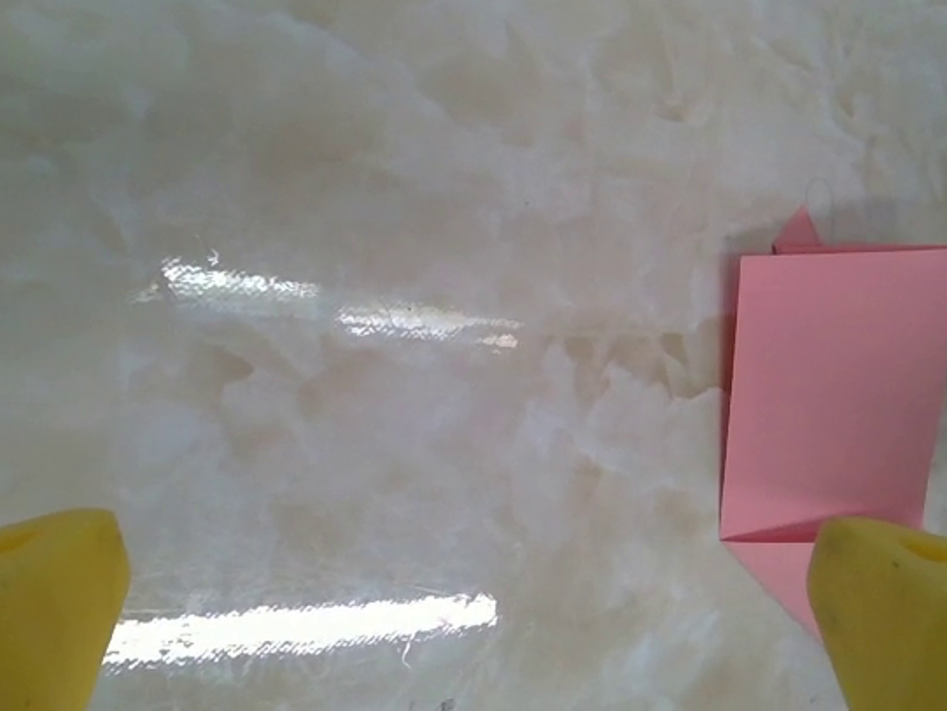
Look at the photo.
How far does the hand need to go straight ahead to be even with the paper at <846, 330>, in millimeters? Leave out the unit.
126
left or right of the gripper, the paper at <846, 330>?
right
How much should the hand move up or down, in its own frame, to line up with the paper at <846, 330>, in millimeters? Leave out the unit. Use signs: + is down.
35
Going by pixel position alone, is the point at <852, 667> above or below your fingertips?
below
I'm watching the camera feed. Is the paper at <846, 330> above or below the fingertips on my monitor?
above
